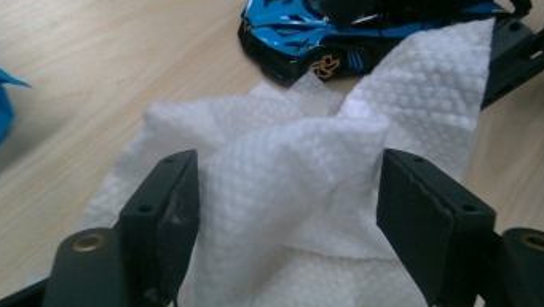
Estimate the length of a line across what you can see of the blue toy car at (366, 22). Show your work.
Actual size ≈ 14.4 cm
Edge pixels: (239, 27), (515, 17)
Size in the image = √((515 - 239)² + (27 - 17)²) = 276 px
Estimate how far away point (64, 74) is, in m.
0.17
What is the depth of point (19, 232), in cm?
12.5
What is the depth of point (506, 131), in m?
0.18
